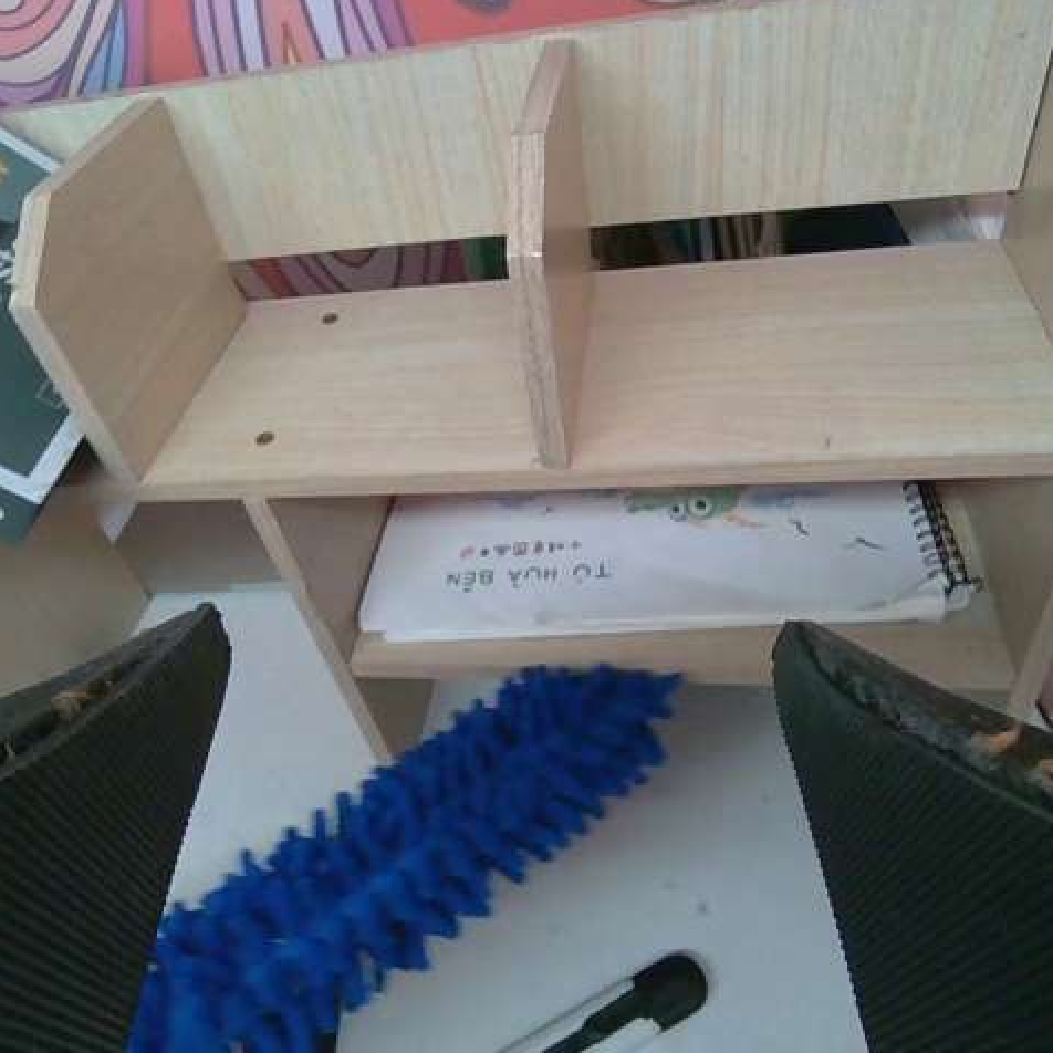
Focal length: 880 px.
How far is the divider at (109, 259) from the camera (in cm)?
35.2
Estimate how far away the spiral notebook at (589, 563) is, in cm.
43.7
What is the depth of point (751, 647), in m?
0.403
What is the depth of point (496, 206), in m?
0.403
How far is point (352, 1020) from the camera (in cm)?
43.8
